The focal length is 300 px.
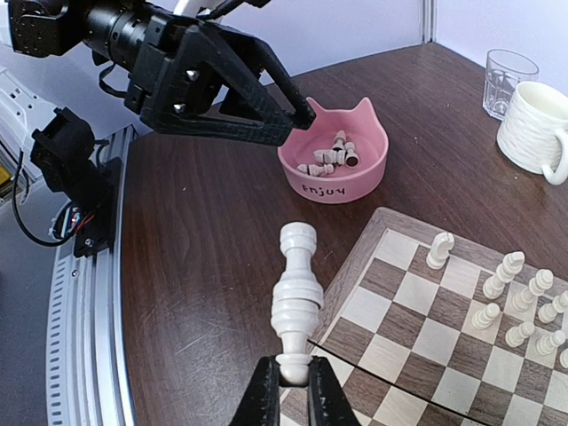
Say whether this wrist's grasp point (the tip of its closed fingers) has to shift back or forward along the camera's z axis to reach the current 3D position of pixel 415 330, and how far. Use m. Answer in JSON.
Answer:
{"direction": "forward", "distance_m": 0.109}

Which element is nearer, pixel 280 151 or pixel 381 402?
pixel 381 402

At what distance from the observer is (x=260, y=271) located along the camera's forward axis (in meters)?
0.290

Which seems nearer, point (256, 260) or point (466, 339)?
point (466, 339)

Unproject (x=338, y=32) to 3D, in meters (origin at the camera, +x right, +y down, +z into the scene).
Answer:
(0.107, -0.380, 0.561)

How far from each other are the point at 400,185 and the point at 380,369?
207 millimetres

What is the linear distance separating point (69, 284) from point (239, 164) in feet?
0.936

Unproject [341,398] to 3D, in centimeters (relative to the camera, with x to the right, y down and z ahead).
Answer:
(1.4, 4.9, 6.7)

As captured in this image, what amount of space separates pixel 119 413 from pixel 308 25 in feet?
2.233

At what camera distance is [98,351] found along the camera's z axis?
255mm

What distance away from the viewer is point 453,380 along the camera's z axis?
0.170 m

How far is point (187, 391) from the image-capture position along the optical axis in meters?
0.222

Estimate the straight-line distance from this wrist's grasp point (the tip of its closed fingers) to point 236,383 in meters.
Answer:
0.165

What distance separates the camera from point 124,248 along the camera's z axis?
34.3 cm

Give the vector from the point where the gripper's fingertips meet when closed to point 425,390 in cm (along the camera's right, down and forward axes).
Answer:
(9.5, 7.2, 7.9)

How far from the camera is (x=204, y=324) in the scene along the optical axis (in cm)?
26.3

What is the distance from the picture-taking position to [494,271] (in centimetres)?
21.4

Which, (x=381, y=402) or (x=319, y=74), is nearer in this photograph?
(x=381, y=402)

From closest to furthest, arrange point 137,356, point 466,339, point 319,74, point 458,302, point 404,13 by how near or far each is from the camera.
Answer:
point 466,339 < point 458,302 < point 137,356 < point 319,74 < point 404,13

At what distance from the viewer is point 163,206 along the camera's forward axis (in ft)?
1.235

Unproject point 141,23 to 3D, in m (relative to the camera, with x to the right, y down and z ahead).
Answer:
(-0.103, -0.132, 0.167)

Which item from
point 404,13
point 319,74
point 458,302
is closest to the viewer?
point 458,302

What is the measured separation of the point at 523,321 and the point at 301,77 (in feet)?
1.700

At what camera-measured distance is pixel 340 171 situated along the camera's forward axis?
34.1 cm

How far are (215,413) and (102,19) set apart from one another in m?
0.328

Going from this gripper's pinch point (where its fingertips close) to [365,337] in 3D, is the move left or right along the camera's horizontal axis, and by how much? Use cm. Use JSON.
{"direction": "right", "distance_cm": 5.6}

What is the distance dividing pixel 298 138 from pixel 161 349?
28.9cm
